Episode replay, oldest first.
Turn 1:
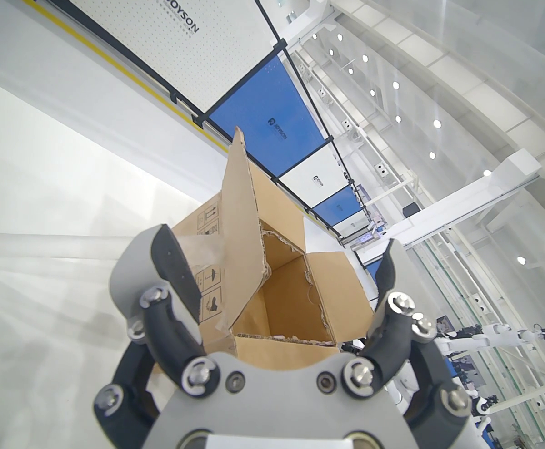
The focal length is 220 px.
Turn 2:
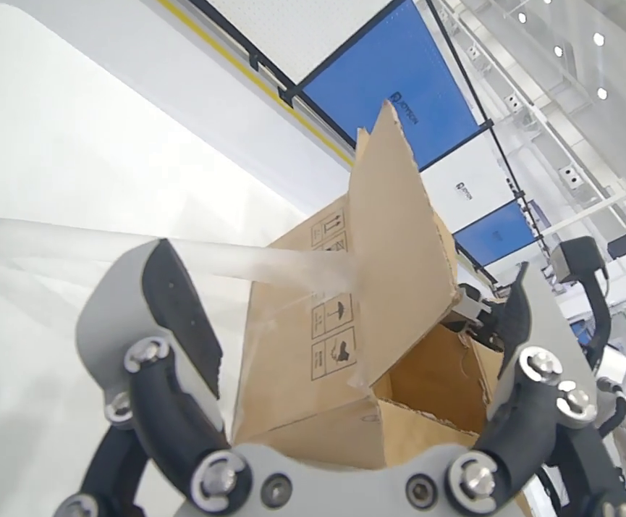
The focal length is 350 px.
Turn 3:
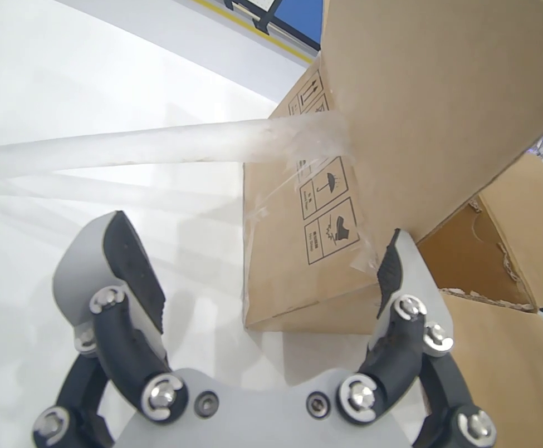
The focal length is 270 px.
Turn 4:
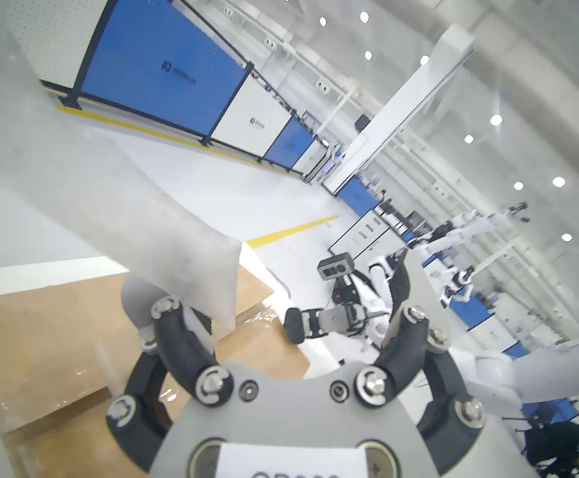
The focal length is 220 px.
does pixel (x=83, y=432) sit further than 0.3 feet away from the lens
yes

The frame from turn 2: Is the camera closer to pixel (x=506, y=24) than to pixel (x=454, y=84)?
no

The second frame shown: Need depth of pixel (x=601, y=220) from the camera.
The depth is 19.2 feet.

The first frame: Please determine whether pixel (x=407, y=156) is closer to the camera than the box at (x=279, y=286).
no

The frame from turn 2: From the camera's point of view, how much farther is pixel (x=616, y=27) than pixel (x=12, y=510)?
It's 17.3 feet farther away.

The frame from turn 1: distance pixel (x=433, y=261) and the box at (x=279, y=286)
Around 26.0 feet.

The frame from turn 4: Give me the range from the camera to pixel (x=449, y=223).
The camera is 6.1 feet from pixel (x=449, y=223).

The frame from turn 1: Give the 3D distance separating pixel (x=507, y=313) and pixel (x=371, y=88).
That's roughly 26.0 feet.

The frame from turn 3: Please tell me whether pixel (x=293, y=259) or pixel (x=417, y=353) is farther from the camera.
Looks like pixel (x=293, y=259).

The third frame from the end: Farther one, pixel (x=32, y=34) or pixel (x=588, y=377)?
Pixel (x=32, y=34).

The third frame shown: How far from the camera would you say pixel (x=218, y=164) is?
Roughly 1.1 feet.

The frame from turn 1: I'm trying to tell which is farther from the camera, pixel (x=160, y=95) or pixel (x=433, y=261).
Pixel (x=433, y=261) lies farther out.

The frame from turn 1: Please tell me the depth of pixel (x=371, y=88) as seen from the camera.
It's roughly 23.1 feet from the lens.

